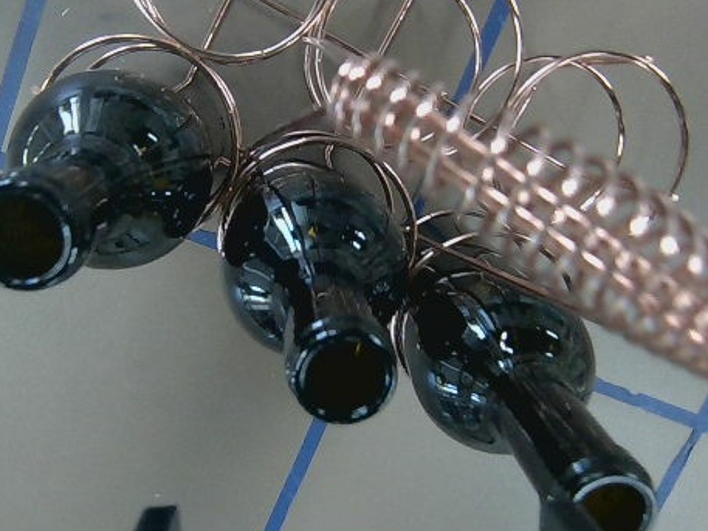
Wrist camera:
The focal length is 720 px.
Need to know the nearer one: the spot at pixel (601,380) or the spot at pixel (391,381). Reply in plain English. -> the spot at pixel (391,381)
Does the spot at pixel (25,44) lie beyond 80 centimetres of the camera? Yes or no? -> no
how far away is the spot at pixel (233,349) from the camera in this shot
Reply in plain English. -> Depth: 43.7 centimetres.
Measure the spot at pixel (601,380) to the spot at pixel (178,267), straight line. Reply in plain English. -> roughly 27.9 centimetres
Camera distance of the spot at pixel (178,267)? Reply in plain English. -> The depth is 42.1 centimetres.
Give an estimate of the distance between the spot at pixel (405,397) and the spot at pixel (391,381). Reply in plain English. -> It's about 28.5 centimetres.
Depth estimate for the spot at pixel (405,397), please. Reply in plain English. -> The camera is 45.9 centimetres from the spot at pixel (405,397).
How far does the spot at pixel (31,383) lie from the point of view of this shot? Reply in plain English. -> Maybe 42.7 centimetres.
